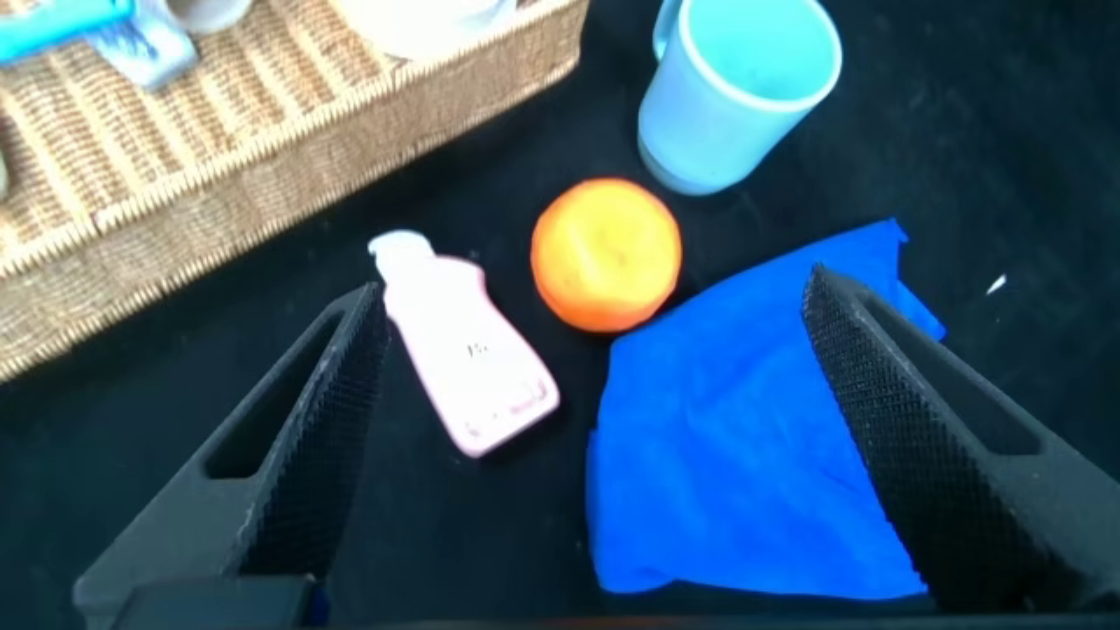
the pink bottle near (487, 382) long side ... 115 millimeters
the pink bottle near (487, 382) width across ... 44 millimeters
the pink bottle near (487, 382) camera range ... 254 millimeters
